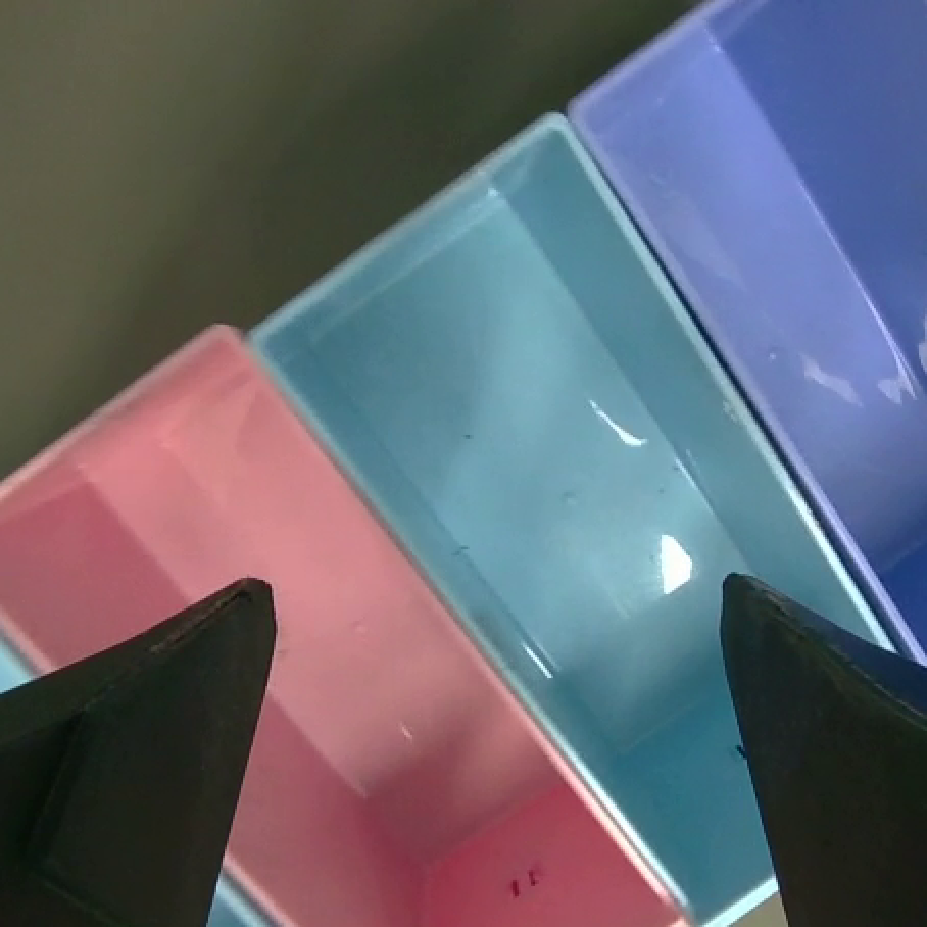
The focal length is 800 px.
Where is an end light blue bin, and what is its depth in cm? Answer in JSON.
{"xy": [503, 372], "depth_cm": 22.3}
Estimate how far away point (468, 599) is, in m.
0.17
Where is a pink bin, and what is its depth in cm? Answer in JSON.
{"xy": [417, 836], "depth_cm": 25.0}
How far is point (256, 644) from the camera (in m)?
0.14
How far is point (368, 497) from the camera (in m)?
0.16
